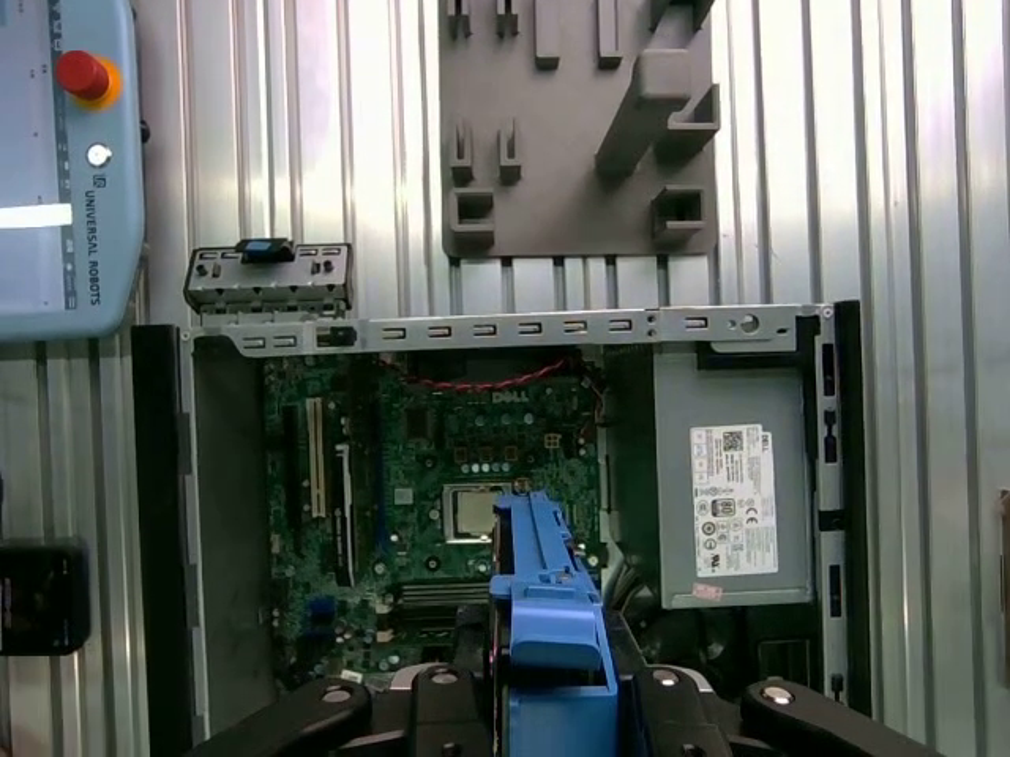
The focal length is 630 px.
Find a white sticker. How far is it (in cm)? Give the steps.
Position in the image: (731, 456)
Edges: (730, 427), (737, 575)
Size in the image = sqrt((737 - 730)^2 + (575 - 427)^2) = 148 px
True size ≈ 7.7 cm
Distance = focal length * true size / size in the image = 630 * 7.7 / 148 = 32.8 cm
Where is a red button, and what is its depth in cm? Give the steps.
Position in the image: (82, 74)
Edges: (74, 93), (93, 55)
Size in the image = sqrt((93 - 74)^2 + (93 - 55)^2) = 42 px
True size ≈ 2.8 cm
Distance = focal length * true size / size in the image = 630 * 2.8 / 42 = 42.0 cm
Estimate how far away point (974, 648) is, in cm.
48.7
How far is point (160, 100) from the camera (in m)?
0.471
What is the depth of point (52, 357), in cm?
46.9
